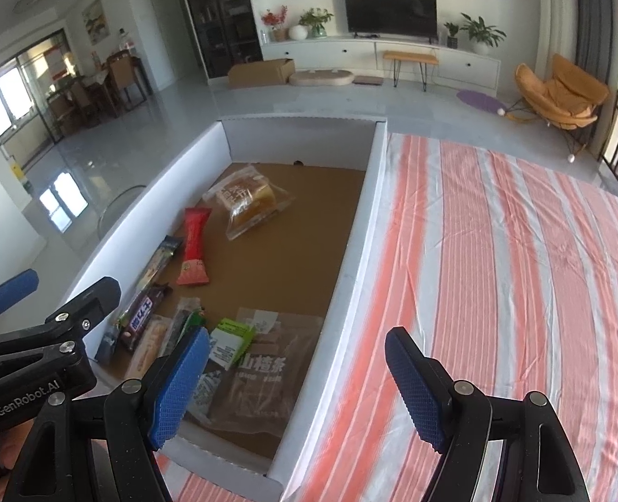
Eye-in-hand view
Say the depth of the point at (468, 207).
~38.6 cm
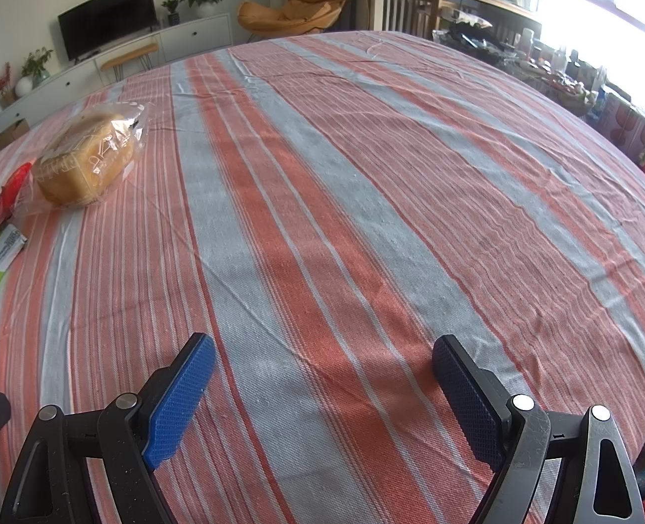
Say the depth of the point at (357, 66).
~34.3 cm
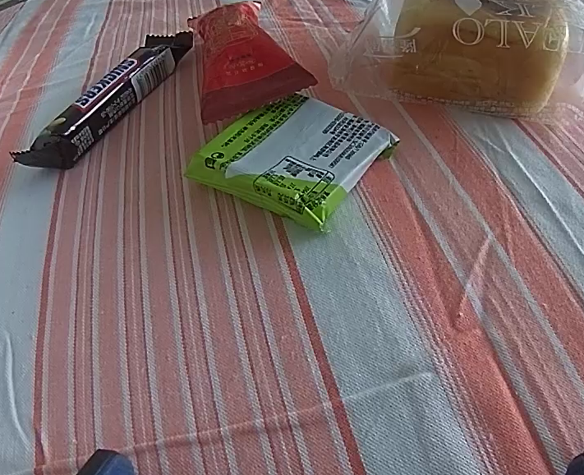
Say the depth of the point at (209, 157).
~17.1 cm
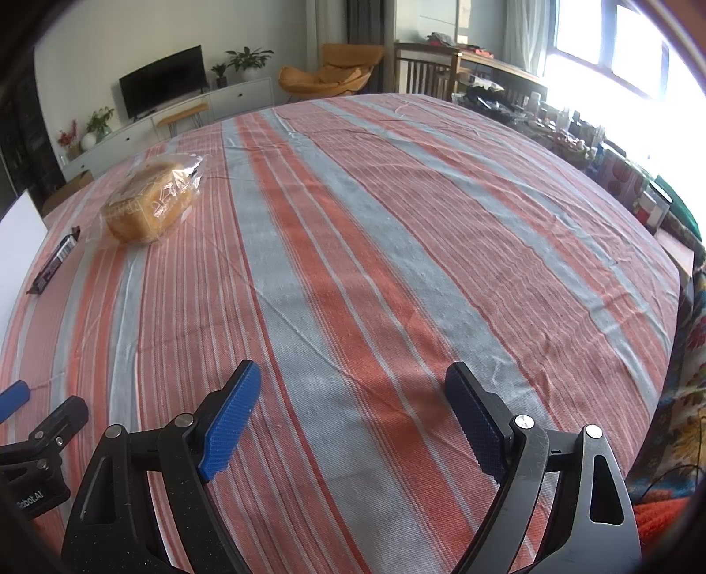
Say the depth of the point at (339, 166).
~25.5 cm
